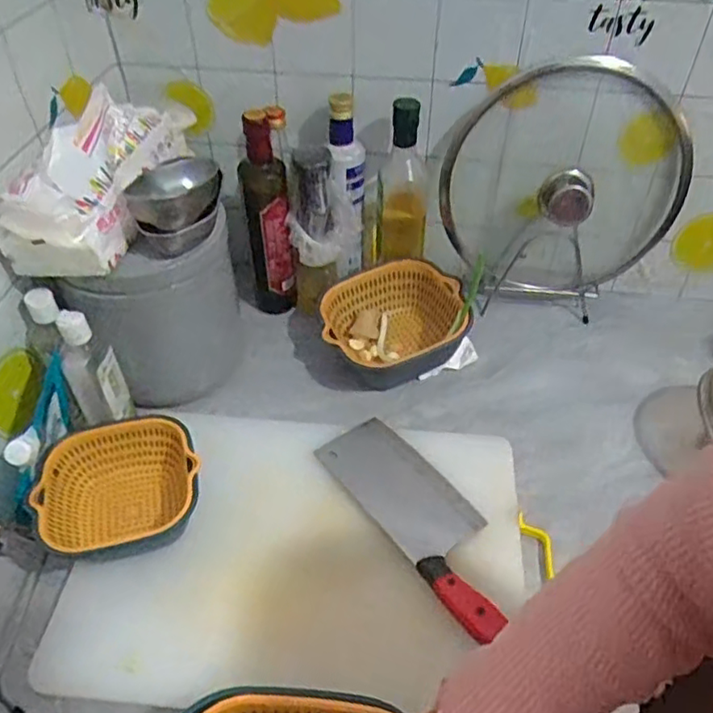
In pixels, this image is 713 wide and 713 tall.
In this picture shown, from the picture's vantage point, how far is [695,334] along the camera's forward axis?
899mm

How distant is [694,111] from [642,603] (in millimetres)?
667

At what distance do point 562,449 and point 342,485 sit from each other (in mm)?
268

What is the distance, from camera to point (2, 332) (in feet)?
2.12

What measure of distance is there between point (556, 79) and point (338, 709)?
2.289 feet

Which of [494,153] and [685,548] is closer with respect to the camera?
[685,548]

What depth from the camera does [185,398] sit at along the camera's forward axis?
0.76 meters

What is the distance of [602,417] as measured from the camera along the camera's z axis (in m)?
0.80

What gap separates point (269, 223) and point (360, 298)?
0.513ft

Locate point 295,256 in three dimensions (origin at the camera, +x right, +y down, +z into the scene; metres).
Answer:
(-0.079, -0.130, 0.821)

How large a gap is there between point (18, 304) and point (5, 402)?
102mm

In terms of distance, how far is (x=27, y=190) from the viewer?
569mm

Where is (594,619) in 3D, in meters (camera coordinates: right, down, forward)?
(0.134, 0.148, 0.352)

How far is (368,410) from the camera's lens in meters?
0.76

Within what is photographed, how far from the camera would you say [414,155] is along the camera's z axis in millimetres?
777

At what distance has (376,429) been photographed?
2.423 feet

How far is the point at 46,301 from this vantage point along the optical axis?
0.65 metres

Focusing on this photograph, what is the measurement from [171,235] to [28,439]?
8.93 inches

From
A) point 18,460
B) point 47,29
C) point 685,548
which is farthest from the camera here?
point 47,29

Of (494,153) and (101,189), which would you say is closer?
(101,189)

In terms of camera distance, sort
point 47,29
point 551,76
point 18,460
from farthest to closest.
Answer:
point 551,76, point 47,29, point 18,460

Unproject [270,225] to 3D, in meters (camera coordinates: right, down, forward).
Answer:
(-0.108, -0.166, 0.804)

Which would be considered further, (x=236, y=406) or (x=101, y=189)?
(x=236, y=406)
